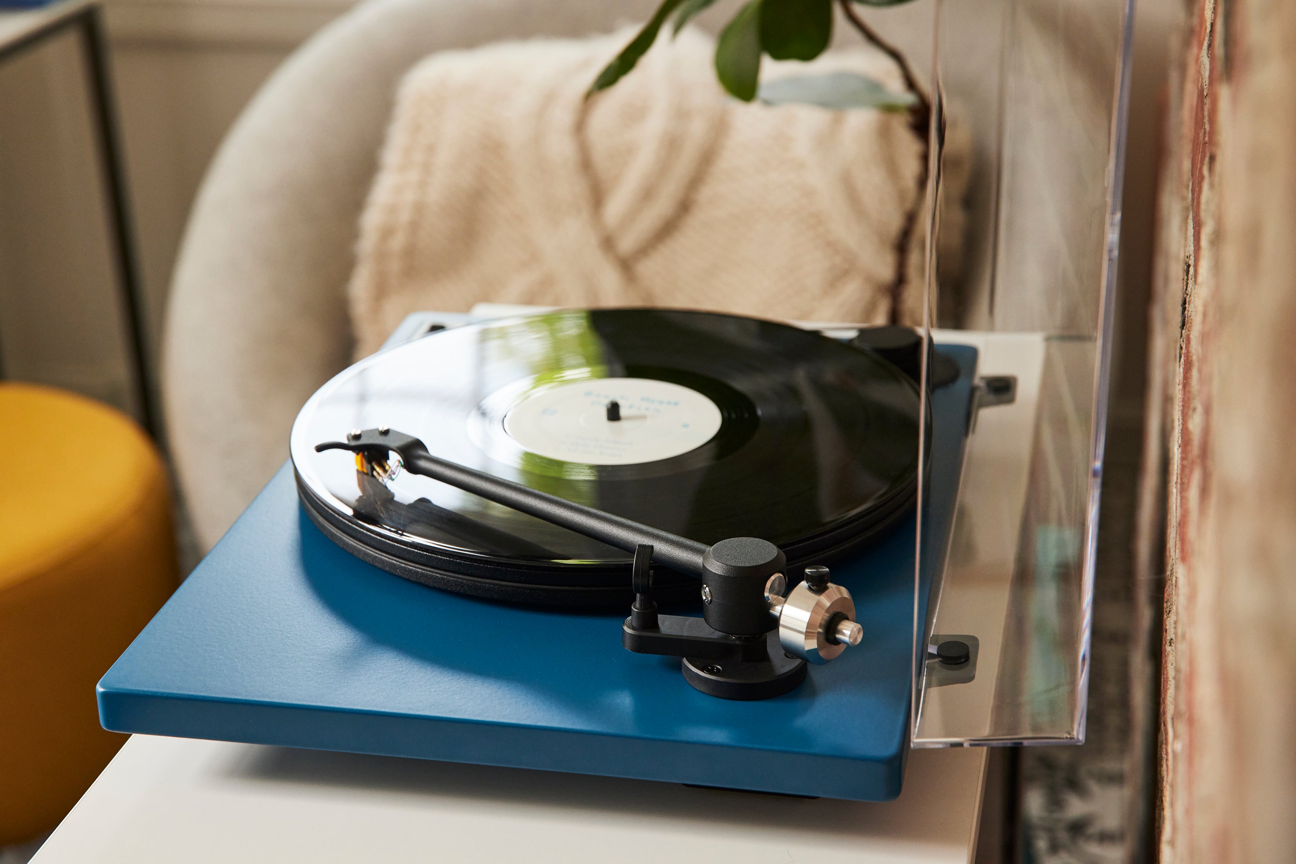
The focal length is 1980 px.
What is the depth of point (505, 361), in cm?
106.4
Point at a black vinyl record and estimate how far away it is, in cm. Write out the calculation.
Pixel: (639, 465)
Edge pixels: (297, 465), (914, 429)
Span in pixels = √((914 − 297)² + (465 − 429)²) = 618 px
True span ≈ 30.1 cm
Depth = focal length × true span / span in pixels = 1980 × 30.1 / 618 = 96.4 cm
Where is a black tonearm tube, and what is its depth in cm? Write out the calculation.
Pixel: (727, 570)
Edge pixels: (327, 442), (836, 656)
Span in pixels = √((836 − 327)² + (656 − 442)²) = 552 px
True span ≈ 22.2 cm
Depth = focal length × true span / span in pixels = 1980 × 22.2 / 552 = 79.6 cm
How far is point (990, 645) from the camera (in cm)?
80.1
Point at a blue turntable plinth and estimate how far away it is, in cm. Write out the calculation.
Pixel: (513, 663)
Edge pixels: (118, 663), (909, 670)
Span in pixels = √((909 − 118)² + (670 − 663)²) = 791 px
True span ≈ 32.3 cm
Depth = focal length × true span / span in pixels = 1980 × 32.3 / 791 = 80.9 cm
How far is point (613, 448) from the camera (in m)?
0.959
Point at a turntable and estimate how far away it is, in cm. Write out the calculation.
Pixel: (586, 556)
Edge pixels: (113, 666), (956, 497)
Span in pixels = √((956 − 113)² + (666 − 497)²) = 860 px
True span ≈ 37.3 cm
Depth = focal length × true span / span in pixels = 1980 × 37.3 / 860 = 85.9 cm
